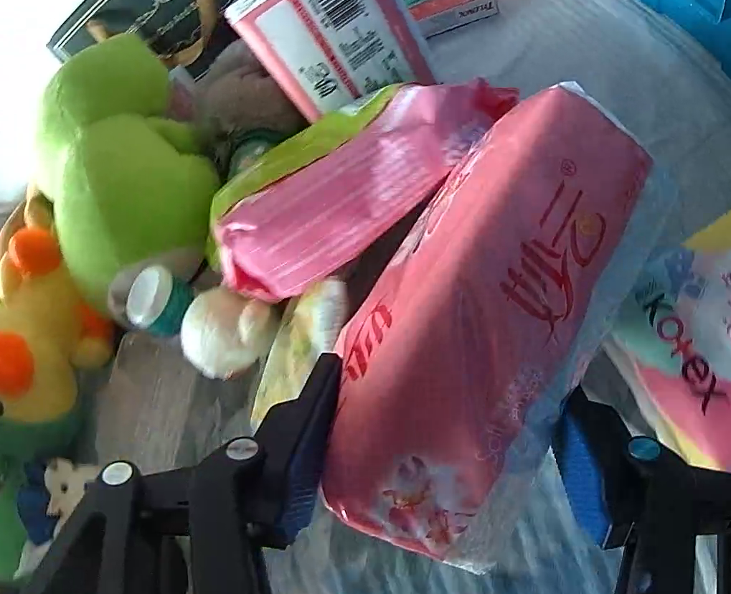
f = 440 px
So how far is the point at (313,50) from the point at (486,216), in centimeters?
17.4 centimeters.
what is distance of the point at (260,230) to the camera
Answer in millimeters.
153 millimeters.
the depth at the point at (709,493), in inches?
2.2 inches.
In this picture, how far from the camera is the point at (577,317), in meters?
0.085 meters.
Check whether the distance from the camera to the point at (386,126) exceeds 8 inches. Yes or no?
No.
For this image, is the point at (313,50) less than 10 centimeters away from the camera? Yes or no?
No.
